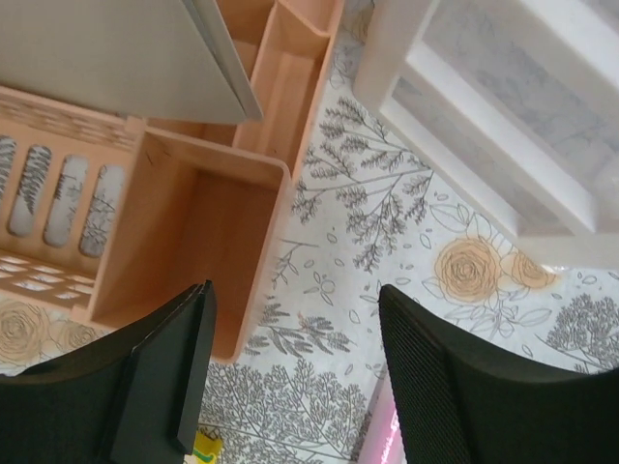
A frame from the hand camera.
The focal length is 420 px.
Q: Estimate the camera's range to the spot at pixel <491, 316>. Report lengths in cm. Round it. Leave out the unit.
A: 25
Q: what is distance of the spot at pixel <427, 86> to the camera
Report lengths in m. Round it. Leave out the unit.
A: 0.18
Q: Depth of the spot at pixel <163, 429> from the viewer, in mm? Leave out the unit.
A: 90
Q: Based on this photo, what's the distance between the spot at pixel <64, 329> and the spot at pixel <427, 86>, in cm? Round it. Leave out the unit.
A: 25
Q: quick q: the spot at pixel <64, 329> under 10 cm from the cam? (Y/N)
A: N
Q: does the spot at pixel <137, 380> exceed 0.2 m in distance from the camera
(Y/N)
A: N
